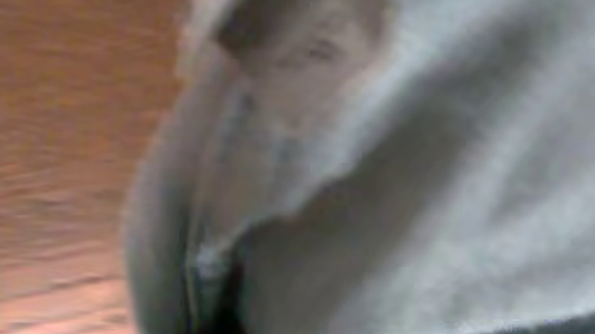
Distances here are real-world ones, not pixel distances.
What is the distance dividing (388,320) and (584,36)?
0.070m

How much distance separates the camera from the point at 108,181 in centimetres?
11.6

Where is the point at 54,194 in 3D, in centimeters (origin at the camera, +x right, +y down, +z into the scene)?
(-5.5, 0.6, 11.6)

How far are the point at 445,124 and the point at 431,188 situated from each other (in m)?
0.013

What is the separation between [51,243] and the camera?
0.118 meters

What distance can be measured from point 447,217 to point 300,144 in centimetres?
3.4

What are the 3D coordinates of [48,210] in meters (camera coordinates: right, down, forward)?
(-0.057, 0.010, 0.117)

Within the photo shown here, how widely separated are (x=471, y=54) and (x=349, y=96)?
2.5 centimetres

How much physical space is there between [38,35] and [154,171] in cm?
3.9

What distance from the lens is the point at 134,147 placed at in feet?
0.377

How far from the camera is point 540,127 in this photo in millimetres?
109

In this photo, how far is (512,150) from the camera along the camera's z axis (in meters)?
0.110

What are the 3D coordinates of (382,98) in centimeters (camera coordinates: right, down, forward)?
(1.7, -1.4, 10.8)

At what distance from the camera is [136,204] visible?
0.381 feet

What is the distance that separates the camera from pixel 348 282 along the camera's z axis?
0.115m

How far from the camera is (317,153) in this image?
110 mm

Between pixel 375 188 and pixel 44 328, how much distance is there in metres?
0.084

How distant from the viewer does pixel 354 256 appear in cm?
11.4
